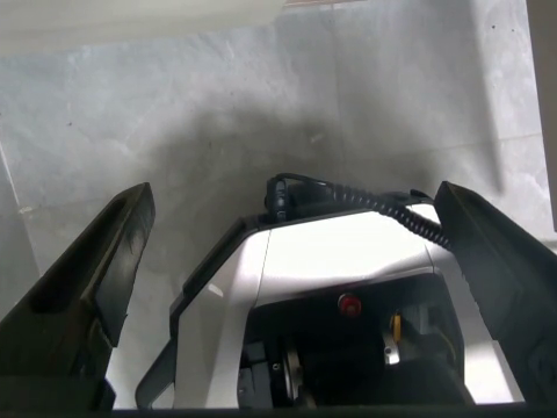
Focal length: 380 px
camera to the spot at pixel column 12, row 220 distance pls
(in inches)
about 23 inches
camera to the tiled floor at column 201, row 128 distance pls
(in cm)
about 61 centimeters
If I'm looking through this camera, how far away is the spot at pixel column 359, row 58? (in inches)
about 24 inches
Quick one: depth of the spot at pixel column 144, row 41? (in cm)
about 55 centimeters
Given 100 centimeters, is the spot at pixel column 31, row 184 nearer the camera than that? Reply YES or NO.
YES
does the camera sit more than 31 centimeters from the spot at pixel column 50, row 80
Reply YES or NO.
YES
